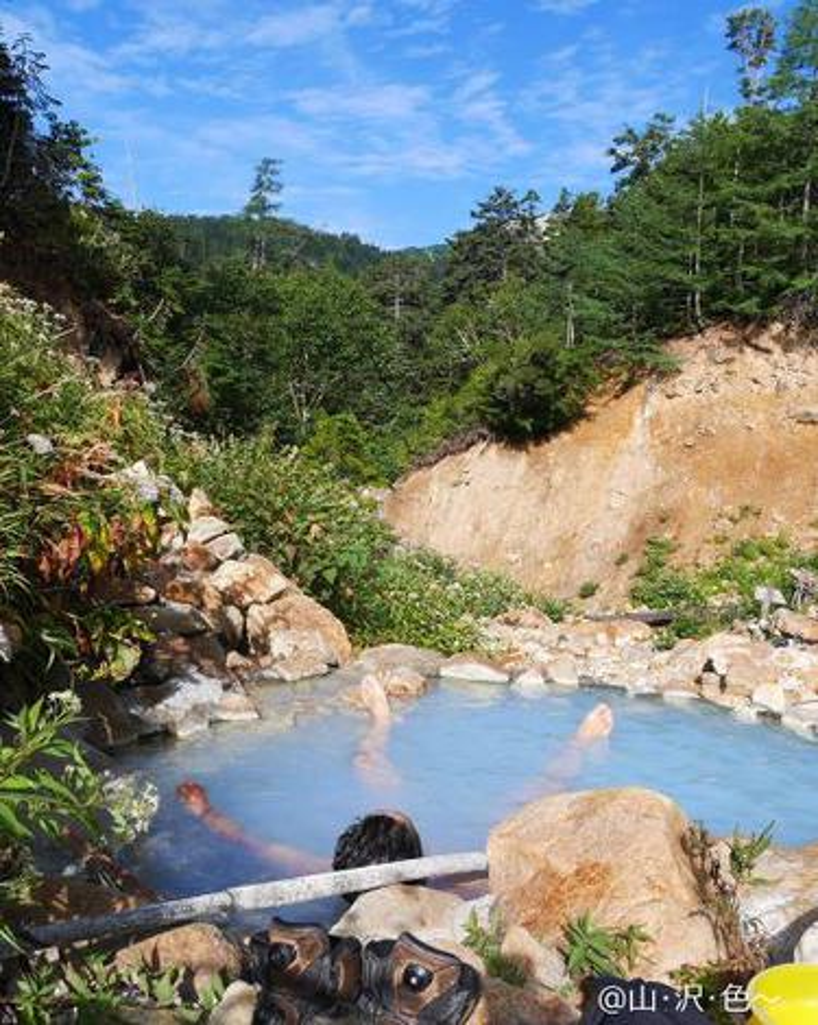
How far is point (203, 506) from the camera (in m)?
9.234
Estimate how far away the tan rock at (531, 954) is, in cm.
308.4
